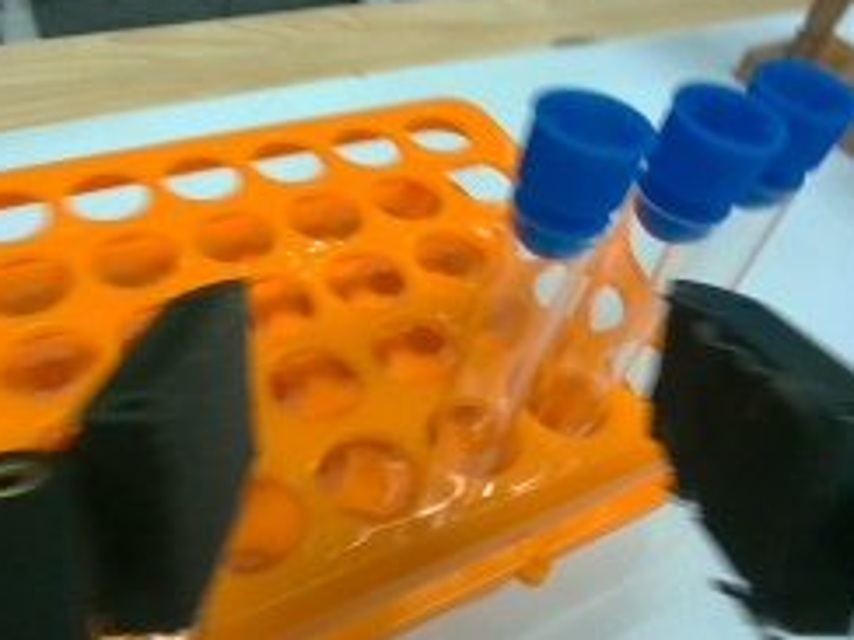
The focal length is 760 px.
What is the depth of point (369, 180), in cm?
19.3
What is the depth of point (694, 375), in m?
0.089
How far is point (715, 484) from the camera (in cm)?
8.5
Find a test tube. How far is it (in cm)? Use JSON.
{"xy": [593, 138], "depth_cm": 10.0}
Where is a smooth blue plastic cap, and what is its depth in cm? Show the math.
Pixel: (810, 96)
Opposite edges: (799, 187), (807, 61)
Span in pixels = √((807 − 799)² + (187 − 61)²) = 126 px
Actual span ≈ 1.9 cm
Distance = focal length × actual span / span in pixels = 760 × 1.9 / 126 = 11.5 cm
